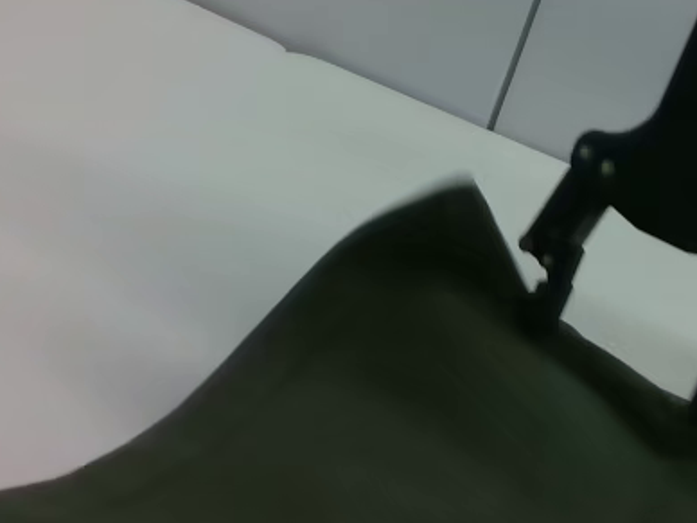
[request] How far off is the spot at (130, 274) from whoever took this picture? Use a full sentence.
[reply] The estimated depth of the spot at (130, 274) from the camera is 47.4 centimetres.
[request] Which of the spot at (193, 383) and the spot at (344, 51) is the camera farther from? Use a full sentence.
[reply] Of the spot at (193, 383) and the spot at (344, 51), the one farther from the camera is the spot at (344, 51).
[request] Judging from the image, how far is the spot at (193, 383) from the spot at (146, 356)? Use a full sentence.
[reply] The spot at (193, 383) and the spot at (146, 356) sit about 2.2 centimetres from each other.
